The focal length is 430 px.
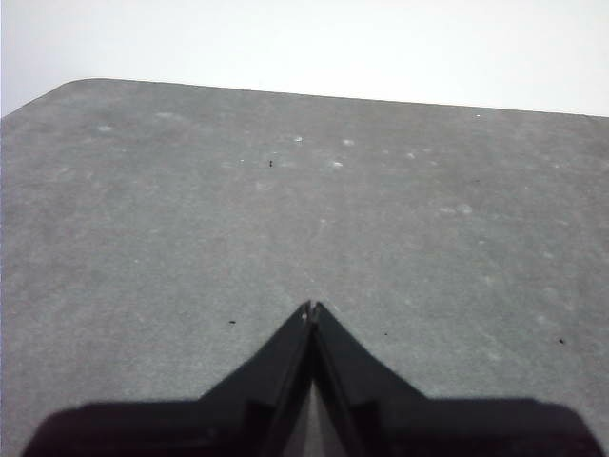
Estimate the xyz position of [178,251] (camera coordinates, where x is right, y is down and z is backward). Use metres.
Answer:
(-0.104, 0.018, -0.338)

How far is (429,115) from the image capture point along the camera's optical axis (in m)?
0.661

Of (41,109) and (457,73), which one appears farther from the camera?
(457,73)

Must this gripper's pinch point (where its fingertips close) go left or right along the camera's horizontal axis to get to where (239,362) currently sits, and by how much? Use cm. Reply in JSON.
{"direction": "left", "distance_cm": 4.2}

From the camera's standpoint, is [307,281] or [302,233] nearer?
[307,281]

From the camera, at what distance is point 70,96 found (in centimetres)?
61.9

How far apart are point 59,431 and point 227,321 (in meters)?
0.231

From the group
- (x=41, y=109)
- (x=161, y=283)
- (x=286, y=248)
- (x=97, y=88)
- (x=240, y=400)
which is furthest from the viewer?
(x=97, y=88)

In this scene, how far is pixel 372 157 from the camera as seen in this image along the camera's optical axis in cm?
51.5

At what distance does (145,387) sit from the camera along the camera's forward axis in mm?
237

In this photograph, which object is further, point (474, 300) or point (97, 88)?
point (97, 88)

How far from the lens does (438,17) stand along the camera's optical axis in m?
0.632

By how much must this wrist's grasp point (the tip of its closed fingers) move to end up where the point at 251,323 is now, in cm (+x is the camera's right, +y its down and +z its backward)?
(-3.9, 3.4, -14.9)

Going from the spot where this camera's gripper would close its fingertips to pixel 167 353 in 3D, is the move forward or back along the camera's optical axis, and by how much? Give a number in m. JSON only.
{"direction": "forward", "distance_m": 0.124}

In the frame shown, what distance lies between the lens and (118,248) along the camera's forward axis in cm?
33.6

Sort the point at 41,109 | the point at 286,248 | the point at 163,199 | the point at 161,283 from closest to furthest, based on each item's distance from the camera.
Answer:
the point at 161,283 < the point at 286,248 < the point at 163,199 < the point at 41,109

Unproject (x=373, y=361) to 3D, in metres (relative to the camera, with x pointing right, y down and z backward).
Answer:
(0.013, 0.029, -0.094)

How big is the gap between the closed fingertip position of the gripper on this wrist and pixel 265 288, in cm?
18.1

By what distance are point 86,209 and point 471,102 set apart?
589mm

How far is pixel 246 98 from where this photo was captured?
665mm

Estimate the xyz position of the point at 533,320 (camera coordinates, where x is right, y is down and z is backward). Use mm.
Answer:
(154, 63, -302)

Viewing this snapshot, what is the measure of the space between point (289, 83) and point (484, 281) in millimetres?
477

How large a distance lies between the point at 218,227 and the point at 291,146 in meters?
0.195

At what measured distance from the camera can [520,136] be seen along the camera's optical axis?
0.610 metres

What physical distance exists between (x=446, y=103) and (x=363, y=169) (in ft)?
1.001

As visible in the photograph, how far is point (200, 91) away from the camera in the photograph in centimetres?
67.6

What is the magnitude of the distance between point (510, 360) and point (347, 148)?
33.0 cm
